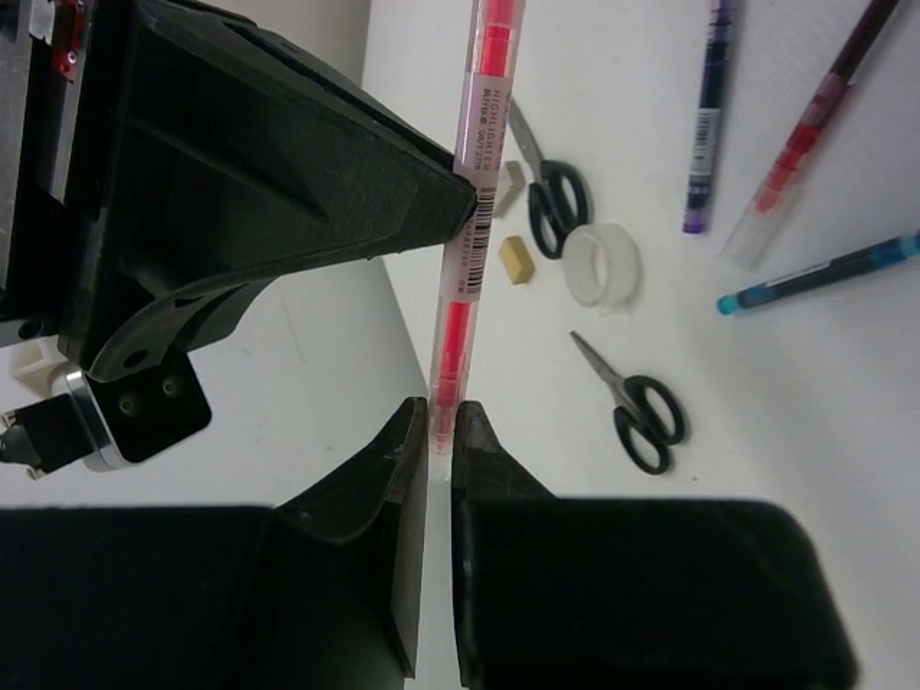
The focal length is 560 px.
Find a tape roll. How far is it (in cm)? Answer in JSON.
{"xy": [601, 252], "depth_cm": 33.0}
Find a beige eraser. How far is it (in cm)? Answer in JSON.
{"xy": [515, 258], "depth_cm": 43.4}
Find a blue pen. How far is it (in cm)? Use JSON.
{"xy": [697, 176], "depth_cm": 26.5}
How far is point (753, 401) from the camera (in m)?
0.267
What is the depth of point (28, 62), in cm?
11.5
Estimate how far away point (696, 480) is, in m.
0.313
